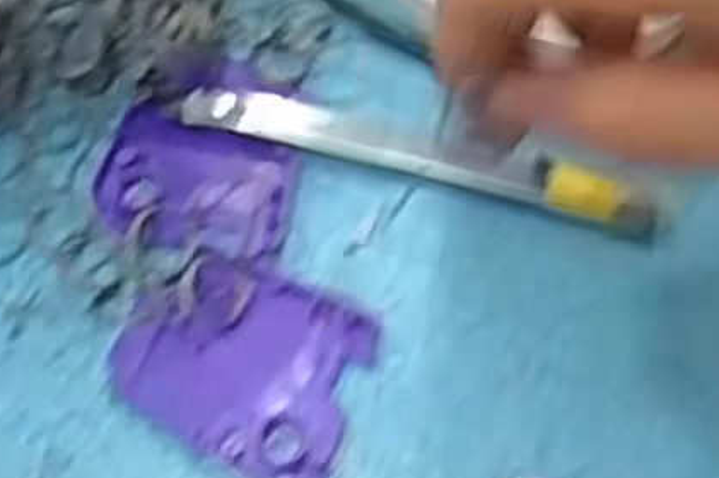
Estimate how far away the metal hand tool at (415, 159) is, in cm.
35.5
